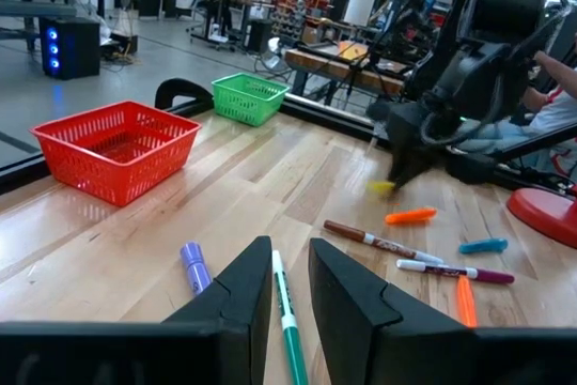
1. If the true camera distance of the purple marker at (190, 251) were mistakenly recorded as the distance of the red-orange marker at (423, 214), would the recorded value for the red-orange marker at (423, 214) be too low or too high?
too low
2. On which side should I place a label so it stays clear of the red-orange marker at (423, 214), left or right?
left
3. If the two objects were slid sideways until they lined up along the camera's line of sight, which would block the other from view, the purple marker at (190, 251) or the red-orange marker at (423, 214)?
the purple marker
4. If I tell someone standing where the camera is to look right of the red-orange marker at (423, 214) to find the green marker at (292, 338), is that correct advice?
no
5. To look directly at the red basket at (117, 148), should a person facing the camera head-on turn left or right?
right
6. Would moving the purple marker at (190, 251) leftward in the camera view bring it horizontally closer to the green marker at (292, 338)?
no
